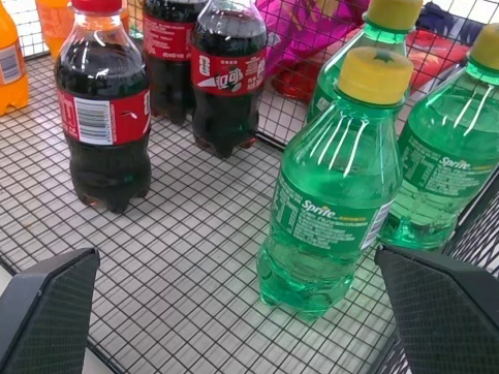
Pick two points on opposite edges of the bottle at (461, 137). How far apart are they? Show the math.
Physical span ≈ 6.1 cm
Opposite edges: (414, 106), (498, 163)
Apparent span = √((498 − 414)² + (163 − 106)²) = 102 px
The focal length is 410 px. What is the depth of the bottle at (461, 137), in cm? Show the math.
Depth = focal length × physical span / apparent span = 410 × 6.1 / 102 = 24.5 cm
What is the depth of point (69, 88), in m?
0.265
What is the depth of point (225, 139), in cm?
38.1
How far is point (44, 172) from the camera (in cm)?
36.0
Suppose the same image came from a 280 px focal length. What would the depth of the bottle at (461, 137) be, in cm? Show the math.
Depth = focal length × physical span / apparent span = 280 × 6.1 / 102 = 16.7 cm
